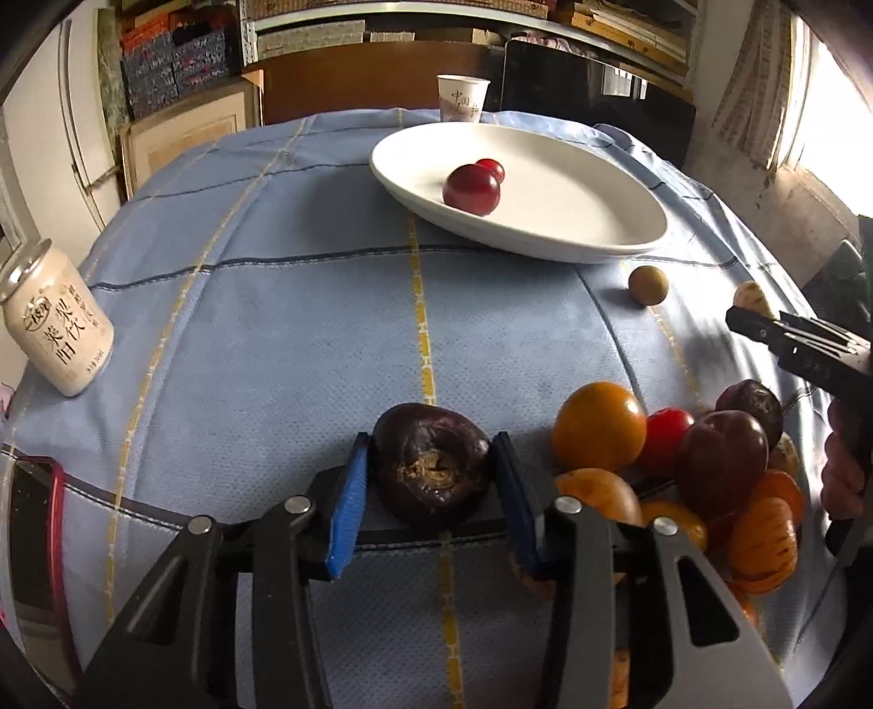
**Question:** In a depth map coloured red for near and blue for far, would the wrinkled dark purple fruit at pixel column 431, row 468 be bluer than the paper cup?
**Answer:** No

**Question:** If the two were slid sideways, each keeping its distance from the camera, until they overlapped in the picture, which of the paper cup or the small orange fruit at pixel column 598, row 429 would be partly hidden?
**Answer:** The paper cup

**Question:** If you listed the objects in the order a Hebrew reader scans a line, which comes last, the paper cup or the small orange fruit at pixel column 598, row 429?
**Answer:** The paper cup

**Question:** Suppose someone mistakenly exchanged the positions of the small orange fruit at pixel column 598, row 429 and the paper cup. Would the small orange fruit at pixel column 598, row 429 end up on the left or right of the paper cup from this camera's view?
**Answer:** Left

